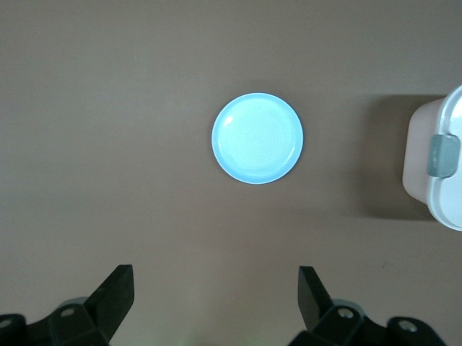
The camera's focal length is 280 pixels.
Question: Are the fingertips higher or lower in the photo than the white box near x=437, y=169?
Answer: lower

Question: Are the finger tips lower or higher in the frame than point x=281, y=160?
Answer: lower

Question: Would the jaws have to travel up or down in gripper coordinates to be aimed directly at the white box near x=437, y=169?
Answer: up

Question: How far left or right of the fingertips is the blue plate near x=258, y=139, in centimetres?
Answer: right by 6.1 centimetres

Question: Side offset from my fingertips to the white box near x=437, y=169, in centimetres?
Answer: right by 32.3 centimetres

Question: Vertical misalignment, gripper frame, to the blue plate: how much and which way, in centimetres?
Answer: up by 10.1 centimetres

